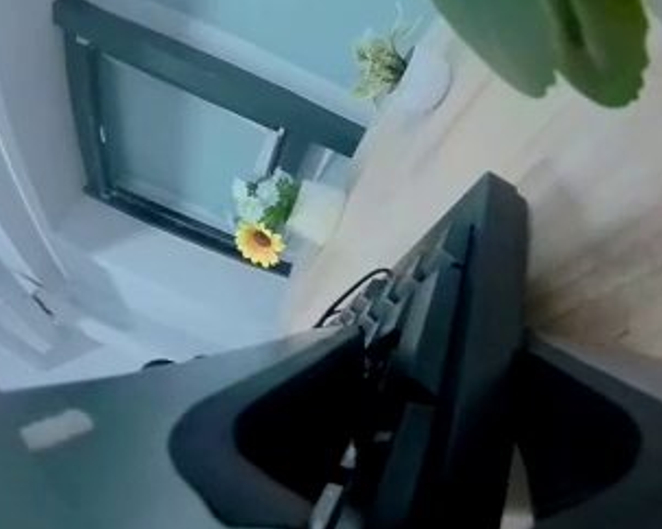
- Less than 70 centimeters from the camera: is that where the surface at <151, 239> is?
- no
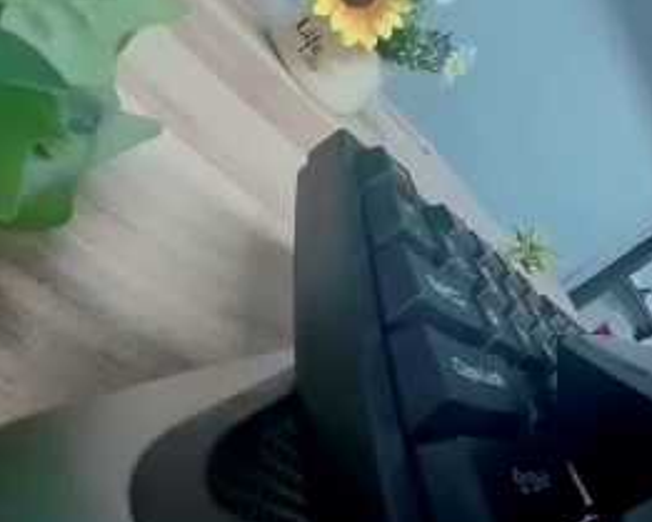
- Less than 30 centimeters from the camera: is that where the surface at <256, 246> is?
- yes
